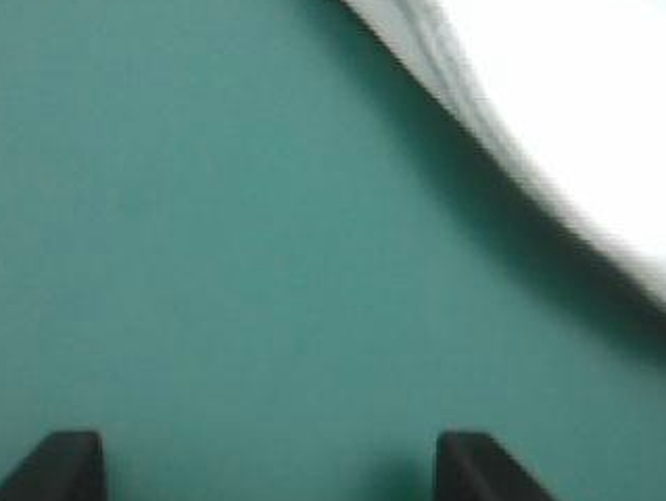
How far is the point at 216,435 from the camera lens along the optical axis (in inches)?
5.20

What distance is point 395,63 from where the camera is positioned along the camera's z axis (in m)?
0.151

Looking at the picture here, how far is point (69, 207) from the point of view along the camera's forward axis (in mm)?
137

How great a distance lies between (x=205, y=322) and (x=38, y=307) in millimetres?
22

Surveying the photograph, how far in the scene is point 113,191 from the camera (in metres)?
0.138

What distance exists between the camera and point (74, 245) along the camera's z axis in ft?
0.444

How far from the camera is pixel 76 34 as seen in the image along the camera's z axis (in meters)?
0.143

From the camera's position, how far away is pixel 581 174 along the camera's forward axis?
0.143 metres

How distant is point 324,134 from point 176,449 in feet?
0.158

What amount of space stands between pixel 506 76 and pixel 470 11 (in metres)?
0.011

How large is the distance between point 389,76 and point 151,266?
0.045 m

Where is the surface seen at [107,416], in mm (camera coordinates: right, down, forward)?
(-29, 21, 130)

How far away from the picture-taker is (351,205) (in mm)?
143

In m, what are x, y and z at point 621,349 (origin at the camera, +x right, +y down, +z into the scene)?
(0.039, 0.013, 0.144)

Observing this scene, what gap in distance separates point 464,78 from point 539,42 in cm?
1.5

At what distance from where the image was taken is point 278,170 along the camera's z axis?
0.469 feet

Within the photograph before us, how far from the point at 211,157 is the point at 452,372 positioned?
0.044m

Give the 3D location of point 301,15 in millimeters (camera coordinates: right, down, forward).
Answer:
(-5, -34, 150)
